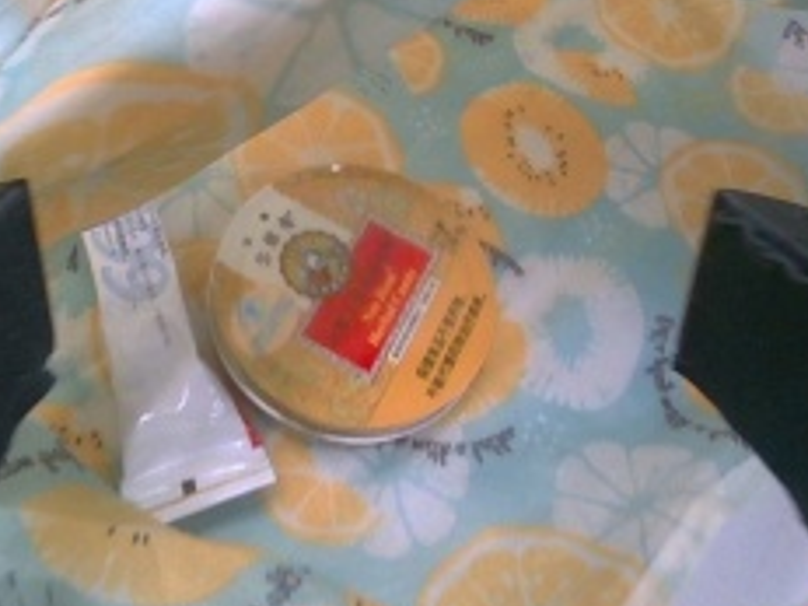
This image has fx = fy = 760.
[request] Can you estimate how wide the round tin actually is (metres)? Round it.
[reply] Around 0.07 metres, I'd say.
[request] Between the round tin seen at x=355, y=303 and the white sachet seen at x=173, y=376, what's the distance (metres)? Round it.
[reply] roughly 0.05 metres
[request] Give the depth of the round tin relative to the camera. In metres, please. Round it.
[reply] Roughly 0.18 metres from the viewpoint.
